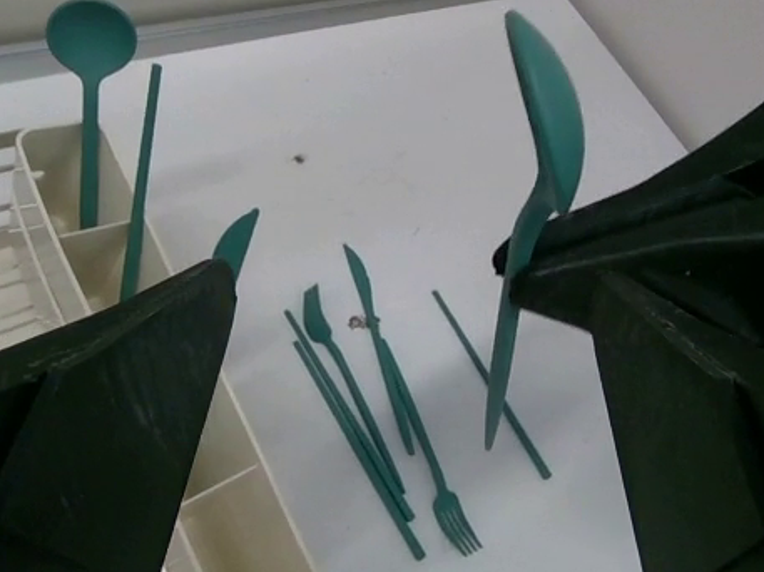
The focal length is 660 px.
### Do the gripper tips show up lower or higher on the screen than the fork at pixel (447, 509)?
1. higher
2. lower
1

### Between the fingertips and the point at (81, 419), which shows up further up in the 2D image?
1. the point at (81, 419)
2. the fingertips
2

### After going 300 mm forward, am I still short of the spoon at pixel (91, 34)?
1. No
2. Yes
1

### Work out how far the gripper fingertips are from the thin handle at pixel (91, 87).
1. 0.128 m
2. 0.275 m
2

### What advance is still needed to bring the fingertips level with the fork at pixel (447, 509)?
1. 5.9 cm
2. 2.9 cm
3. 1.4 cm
1

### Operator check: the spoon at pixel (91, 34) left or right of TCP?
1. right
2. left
2

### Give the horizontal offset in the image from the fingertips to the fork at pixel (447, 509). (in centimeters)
1.5 cm right

